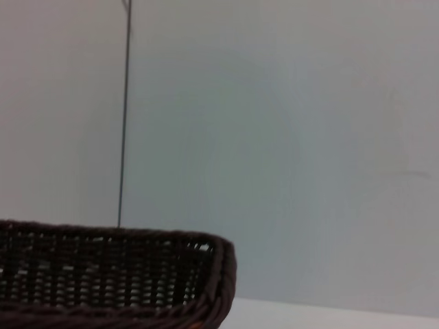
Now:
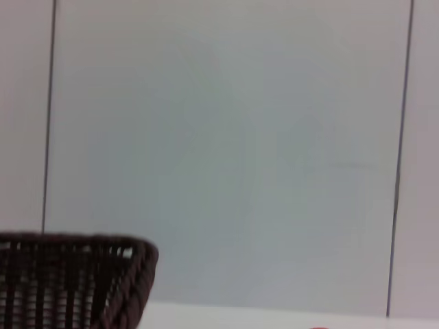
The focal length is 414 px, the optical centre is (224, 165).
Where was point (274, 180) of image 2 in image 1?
[328, 184]
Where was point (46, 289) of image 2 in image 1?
[134, 277]
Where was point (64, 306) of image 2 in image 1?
[149, 291]
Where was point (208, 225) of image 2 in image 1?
[266, 226]
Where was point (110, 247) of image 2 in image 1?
[188, 242]
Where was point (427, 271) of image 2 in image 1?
out of view
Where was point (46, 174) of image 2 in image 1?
[121, 177]
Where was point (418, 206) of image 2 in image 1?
out of view
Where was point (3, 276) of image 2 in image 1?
[97, 265]
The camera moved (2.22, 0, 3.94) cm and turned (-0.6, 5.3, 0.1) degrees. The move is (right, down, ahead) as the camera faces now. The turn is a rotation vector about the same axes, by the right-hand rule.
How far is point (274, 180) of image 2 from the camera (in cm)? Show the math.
In image 1: (328, 184)
Lens distortion: small
Corrected for the turn = (328, 184) rotated by (0.6, -5.3, -0.1) degrees = (288, 179)
Shift in x = 288 - 274 = 14 px
Pixels from centre = 288 - 224 = 64 px
Depth = (focal length × move right - pixels from centre × move ahead) / shift = (414 × 2.22 - 64 × 3.94) / 14 = (919.08 - 252.16) / 14 = 666.92 / 14 = 47.6 cm
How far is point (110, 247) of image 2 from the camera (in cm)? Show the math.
In image 1: (188, 242)
Lens distortion: small
Corrected for the turn = (188, 242) rotated by (0.6, -5.3, -0.1) degrees = (149, 239)
Shift in x = 149 - 110 = 39 px
Pixels from centre = 149 - 224 = -75 px
Depth = (focal length × move right - pixels from centre × move ahead) / shift = (414 × 2.22 - (-75) × 3.94) / 39 = (919.08 - (-295.5)) / 39 = 1214.58 / 39 = 31.1 cm
